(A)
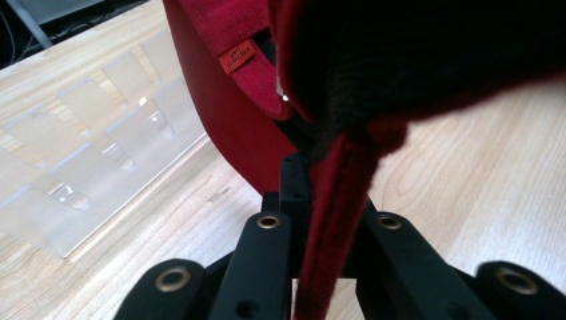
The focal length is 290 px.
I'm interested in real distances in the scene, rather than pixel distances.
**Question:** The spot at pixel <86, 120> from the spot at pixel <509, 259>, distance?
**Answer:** About 330 millimeters

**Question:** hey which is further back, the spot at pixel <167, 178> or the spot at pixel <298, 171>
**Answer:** The spot at pixel <167, 178>

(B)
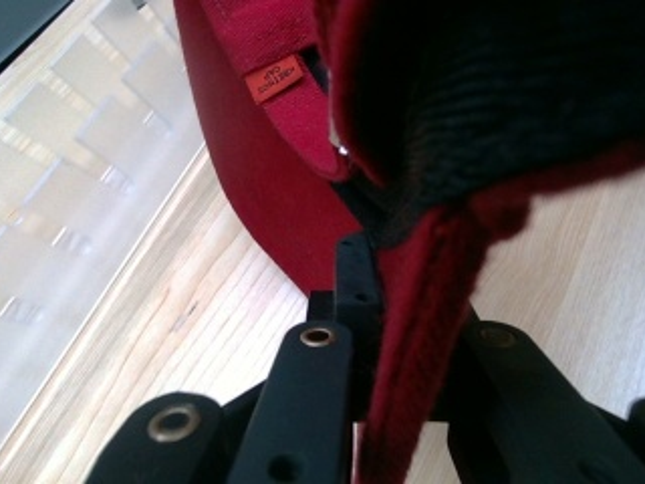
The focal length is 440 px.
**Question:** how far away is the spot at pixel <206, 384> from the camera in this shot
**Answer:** About 202 millimeters

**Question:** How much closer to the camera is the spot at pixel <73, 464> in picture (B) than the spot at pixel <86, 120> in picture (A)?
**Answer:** 31 millimeters

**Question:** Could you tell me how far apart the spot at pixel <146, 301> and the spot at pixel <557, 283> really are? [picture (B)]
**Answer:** About 200 millimeters

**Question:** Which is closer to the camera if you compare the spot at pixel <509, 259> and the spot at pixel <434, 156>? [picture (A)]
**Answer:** The spot at pixel <509, 259>

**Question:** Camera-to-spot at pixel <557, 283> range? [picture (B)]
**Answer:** About 172 millimeters

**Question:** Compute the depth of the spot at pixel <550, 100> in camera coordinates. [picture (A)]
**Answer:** About 269 millimeters

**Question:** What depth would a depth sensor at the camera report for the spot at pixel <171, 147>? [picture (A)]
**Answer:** About 240 millimeters

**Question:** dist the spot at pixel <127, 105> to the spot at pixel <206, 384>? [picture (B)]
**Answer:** About 146 millimeters

